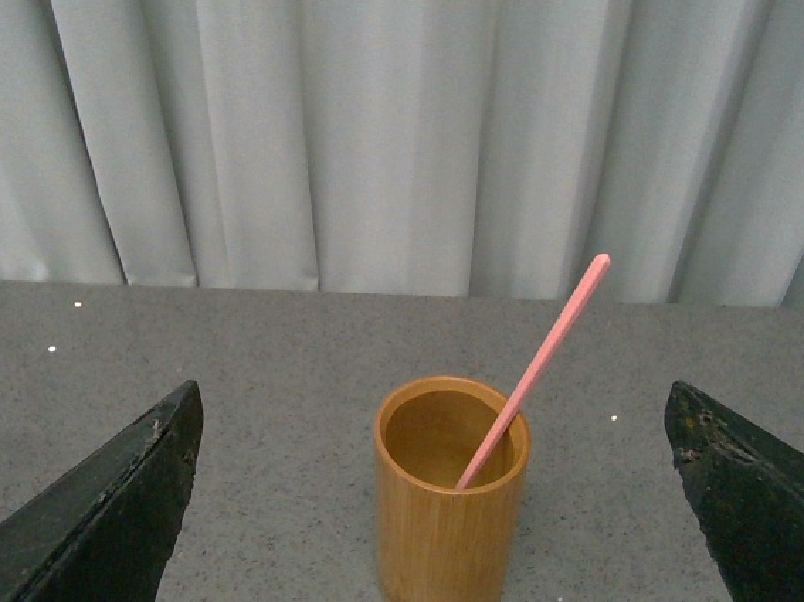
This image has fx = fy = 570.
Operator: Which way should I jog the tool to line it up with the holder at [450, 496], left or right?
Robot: Right.
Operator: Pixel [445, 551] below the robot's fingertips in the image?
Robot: Yes.
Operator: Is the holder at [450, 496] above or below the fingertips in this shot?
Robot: Below.
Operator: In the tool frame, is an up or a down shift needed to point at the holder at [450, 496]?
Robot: Down.
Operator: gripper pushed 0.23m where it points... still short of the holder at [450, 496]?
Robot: No.
